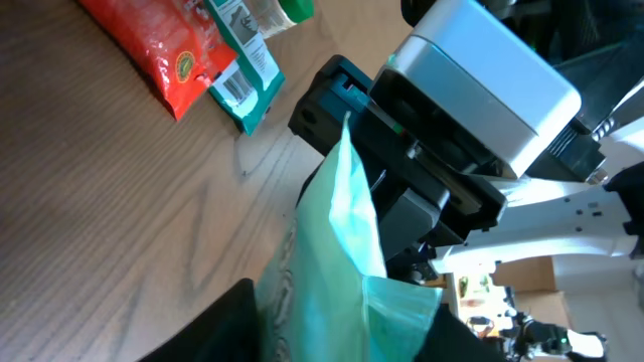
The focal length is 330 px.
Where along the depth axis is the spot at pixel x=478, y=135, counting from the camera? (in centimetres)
7.2 cm from the camera.

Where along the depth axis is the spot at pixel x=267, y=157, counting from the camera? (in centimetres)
43.1 cm from the camera.

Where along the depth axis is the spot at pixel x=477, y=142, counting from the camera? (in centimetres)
7.5 cm from the camera.

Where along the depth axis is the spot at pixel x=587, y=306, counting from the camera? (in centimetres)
405.3 cm from the camera.

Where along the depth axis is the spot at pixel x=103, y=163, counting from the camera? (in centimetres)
23.7 cm from the camera.

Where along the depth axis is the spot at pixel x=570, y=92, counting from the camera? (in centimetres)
6.9 cm from the camera.

